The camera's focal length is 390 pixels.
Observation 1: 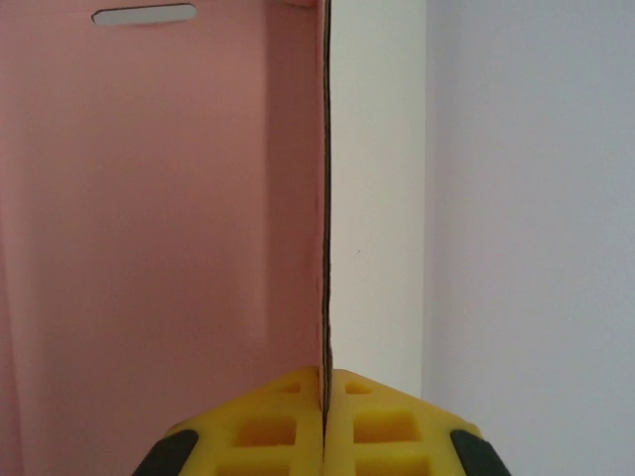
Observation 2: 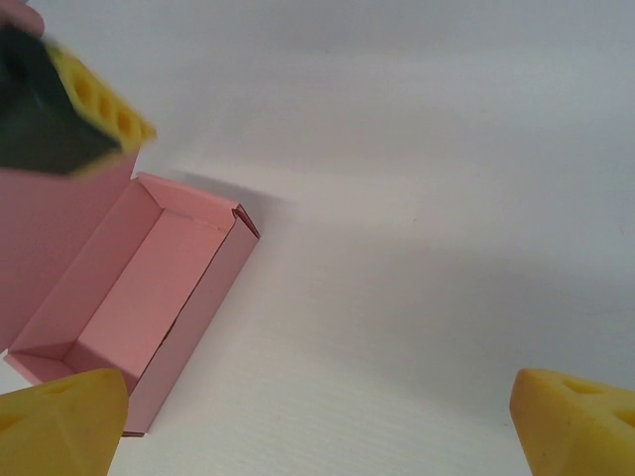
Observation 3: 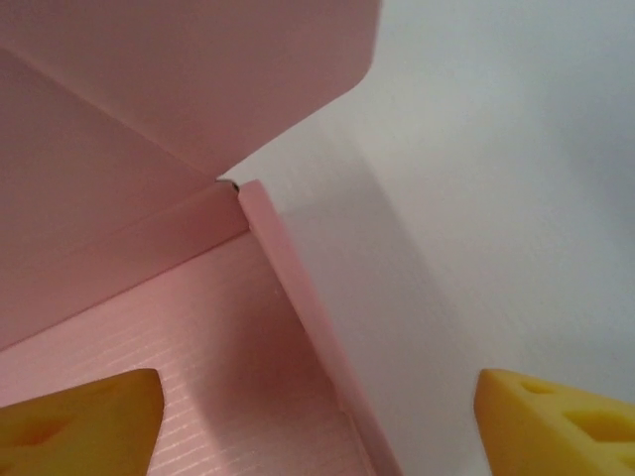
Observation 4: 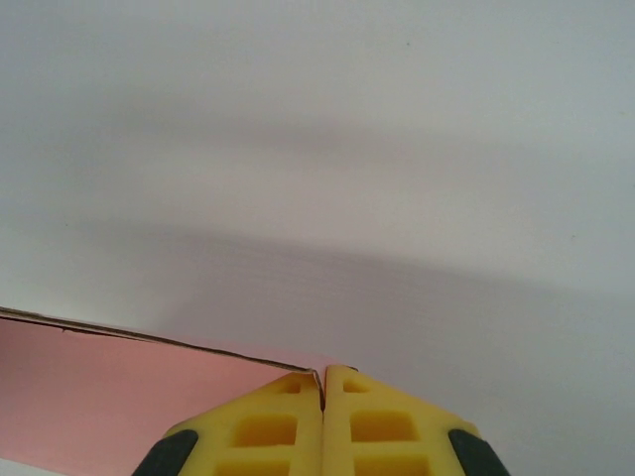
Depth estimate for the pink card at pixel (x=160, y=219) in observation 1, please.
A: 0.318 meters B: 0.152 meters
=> B
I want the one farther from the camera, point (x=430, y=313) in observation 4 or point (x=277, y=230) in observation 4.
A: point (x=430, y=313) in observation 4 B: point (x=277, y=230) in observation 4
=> B
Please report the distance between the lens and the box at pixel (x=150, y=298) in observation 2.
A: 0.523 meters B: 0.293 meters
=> B
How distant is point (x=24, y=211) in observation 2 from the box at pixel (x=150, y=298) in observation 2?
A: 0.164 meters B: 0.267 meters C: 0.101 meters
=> C
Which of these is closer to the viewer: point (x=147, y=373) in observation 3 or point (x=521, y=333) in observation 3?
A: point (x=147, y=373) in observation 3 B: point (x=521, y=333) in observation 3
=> A
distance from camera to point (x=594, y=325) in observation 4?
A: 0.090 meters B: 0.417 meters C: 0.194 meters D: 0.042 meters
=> C
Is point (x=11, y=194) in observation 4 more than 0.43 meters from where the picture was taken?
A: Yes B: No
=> B
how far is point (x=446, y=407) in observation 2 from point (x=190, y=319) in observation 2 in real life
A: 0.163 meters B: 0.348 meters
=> A
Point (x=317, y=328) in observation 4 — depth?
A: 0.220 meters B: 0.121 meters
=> A
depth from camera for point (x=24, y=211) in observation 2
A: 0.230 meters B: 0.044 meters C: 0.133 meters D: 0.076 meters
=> A
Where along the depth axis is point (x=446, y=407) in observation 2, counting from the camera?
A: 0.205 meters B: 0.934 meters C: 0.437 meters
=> A
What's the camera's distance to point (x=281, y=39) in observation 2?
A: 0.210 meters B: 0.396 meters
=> B
